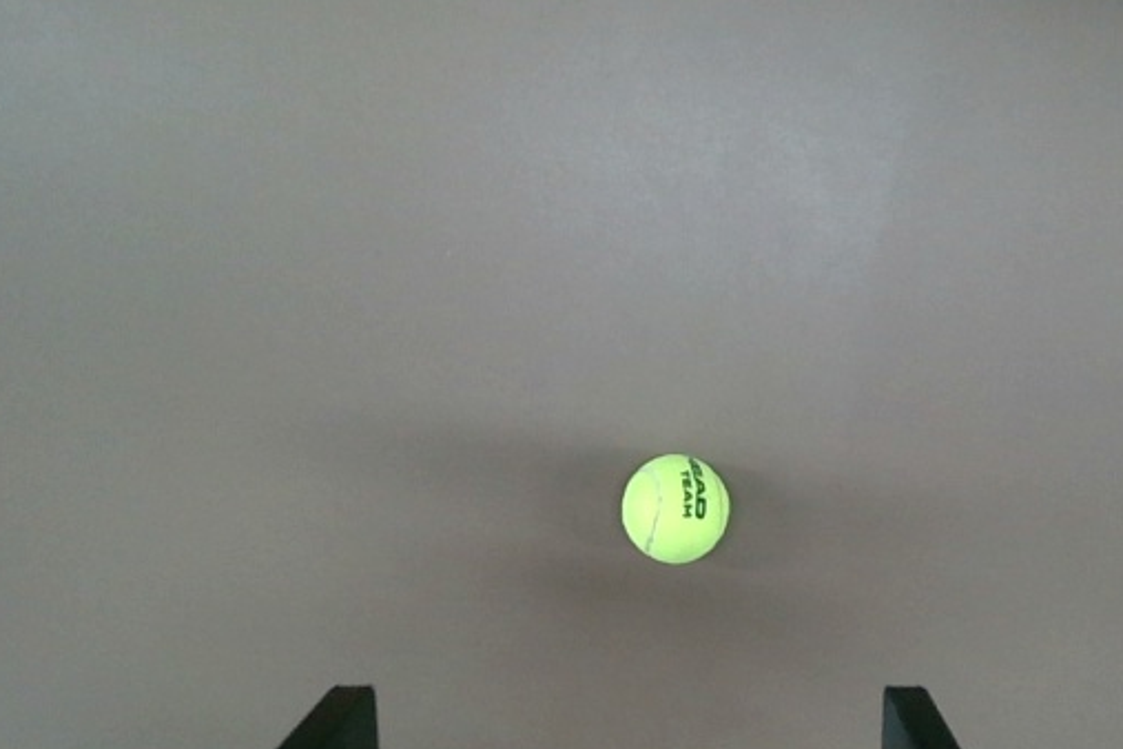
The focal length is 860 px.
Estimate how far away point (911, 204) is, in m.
0.542
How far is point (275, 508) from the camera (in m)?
0.571
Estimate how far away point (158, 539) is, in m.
0.575
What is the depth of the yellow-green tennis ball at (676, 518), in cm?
51.8
